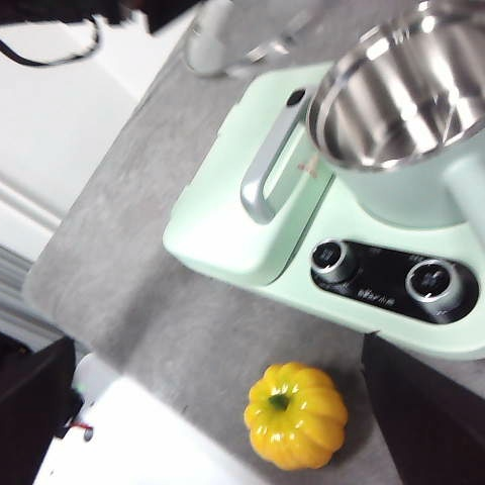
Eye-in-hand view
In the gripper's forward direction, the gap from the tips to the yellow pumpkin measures 173 mm.
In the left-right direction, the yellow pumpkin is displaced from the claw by 59 mm to the right.
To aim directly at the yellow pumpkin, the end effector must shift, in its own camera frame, down.
